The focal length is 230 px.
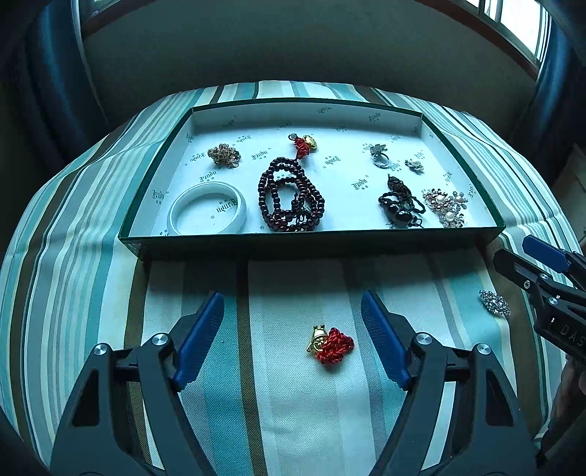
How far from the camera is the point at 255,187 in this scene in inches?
7.88

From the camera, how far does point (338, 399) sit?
0.350 feet

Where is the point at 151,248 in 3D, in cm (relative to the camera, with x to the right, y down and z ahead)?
(-10.1, 0.8, 13.8)

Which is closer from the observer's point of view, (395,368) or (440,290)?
(395,368)

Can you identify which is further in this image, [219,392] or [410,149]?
[410,149]

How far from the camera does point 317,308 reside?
0.464 ft

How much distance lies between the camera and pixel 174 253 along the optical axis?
145mm

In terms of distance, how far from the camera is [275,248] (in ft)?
0.472

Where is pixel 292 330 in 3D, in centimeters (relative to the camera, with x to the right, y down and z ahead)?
(0.0, 5.9, 13.3)

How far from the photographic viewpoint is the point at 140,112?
1.260 ft

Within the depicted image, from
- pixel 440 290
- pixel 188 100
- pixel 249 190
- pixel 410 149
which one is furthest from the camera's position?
pixel 188 100

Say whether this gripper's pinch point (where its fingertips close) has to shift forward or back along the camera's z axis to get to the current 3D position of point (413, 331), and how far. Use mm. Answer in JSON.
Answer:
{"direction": "back", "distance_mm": 53}

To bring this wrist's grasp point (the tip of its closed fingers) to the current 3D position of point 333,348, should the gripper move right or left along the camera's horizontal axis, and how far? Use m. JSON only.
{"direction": "right", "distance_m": 0.023}

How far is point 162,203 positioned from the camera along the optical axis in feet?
0.617

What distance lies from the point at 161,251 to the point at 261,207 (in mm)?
82

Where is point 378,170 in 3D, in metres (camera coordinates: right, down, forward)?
(0.092, -0.072, 0.221)

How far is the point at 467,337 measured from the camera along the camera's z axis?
0.122m

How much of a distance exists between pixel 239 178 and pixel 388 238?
144 millimetres

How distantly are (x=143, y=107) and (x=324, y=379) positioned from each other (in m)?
0.916

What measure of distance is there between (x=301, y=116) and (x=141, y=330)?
0.951ft

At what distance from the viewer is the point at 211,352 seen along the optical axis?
12.2 centimetres

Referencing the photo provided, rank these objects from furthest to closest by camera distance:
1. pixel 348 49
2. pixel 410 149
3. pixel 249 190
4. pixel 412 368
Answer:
1. pixel 348 49
2. pixel 410 149
3. pixel 249 190
4. pixel 412 368

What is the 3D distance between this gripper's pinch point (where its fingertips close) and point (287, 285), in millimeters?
20

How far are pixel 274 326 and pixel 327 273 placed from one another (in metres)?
0.052

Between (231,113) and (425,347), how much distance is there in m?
0.303

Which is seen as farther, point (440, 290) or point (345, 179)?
point (345, 179)

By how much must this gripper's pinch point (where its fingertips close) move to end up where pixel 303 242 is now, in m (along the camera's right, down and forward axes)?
(0.007, -0.031, 0.008)
